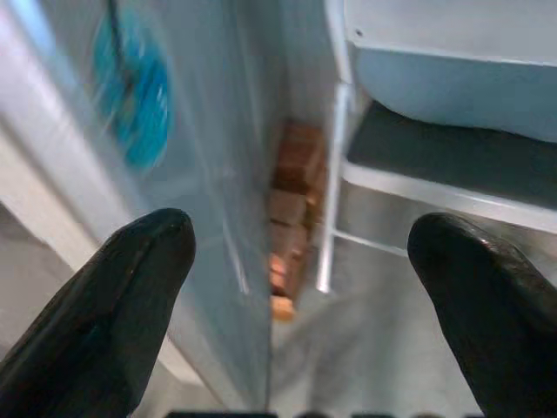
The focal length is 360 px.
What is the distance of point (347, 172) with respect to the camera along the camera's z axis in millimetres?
538

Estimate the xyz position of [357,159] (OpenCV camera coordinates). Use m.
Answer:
(0.124, -0.082, 0.579)

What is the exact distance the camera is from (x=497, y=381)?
0.222ft

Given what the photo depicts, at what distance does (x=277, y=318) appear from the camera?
85.5cm

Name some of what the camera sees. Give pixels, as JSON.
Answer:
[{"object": "blue sticker", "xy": [139, 97]}]

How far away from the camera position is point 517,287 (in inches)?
2.54

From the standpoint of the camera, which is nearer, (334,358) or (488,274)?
(488,274)

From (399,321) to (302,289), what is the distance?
0.243 metres

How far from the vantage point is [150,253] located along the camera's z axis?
0.074 meters

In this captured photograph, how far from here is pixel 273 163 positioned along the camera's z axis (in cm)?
89.9

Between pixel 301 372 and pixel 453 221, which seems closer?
pixel 453 221

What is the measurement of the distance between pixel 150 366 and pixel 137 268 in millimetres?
25

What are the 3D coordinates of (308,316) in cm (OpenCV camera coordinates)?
(6.5, 25.7, 85.2)

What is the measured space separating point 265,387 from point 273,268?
0.259 meters

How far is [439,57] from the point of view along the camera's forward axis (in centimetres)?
53.4

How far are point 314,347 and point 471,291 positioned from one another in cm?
79.8

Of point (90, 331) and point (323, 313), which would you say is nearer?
point (90, 331)

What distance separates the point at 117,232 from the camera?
8.2cm
